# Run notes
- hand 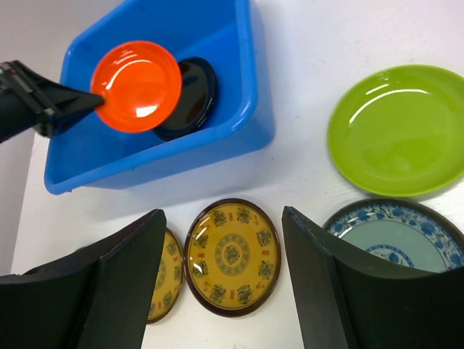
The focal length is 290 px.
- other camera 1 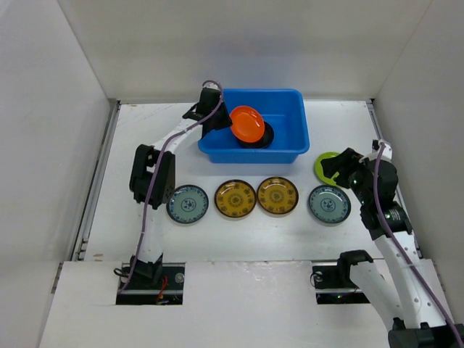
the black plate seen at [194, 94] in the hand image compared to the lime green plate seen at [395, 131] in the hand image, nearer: The lime green plate
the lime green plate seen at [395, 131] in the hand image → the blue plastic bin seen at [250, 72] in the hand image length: 17.3 cm
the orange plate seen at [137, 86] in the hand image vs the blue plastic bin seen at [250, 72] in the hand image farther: The orange plate
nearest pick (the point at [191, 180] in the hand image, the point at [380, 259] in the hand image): The point at [380, 259] in the hand image
